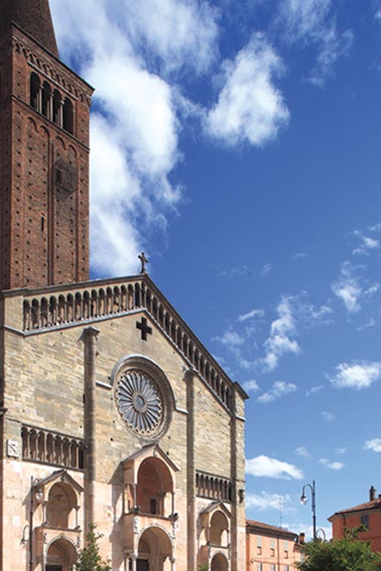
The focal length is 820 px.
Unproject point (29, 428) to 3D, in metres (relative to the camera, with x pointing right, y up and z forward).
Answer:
(-8.79, -7.82, 44.33)

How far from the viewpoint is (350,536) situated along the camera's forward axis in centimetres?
4010

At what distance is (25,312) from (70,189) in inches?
639

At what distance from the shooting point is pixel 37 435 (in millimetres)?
44767

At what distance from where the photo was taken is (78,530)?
45.4 metres

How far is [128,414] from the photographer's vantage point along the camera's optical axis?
5221 centimetres

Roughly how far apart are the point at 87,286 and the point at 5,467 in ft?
44.3

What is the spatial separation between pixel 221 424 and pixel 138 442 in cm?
986

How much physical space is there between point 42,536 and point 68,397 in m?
8.28

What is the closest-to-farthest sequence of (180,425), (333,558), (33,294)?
(333,558)
(33,294)
(180,425)

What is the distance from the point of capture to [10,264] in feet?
175

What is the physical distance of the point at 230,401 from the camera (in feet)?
202

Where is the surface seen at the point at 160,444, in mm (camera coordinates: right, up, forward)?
(-1967, -10541, 53872)

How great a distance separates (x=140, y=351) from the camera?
54.4 meters

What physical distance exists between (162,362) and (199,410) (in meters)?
4.88

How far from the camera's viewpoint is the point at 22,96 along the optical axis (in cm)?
5808

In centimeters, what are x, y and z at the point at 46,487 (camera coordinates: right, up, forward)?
(-776, -1085, 4351)

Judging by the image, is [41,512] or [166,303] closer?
[41,512]

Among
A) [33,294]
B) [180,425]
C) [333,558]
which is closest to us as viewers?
[333,558]

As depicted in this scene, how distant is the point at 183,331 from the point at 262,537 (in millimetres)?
24925

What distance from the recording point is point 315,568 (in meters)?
37.8

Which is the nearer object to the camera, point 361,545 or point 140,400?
point 361,545

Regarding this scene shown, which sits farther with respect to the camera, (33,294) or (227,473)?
(227,473)
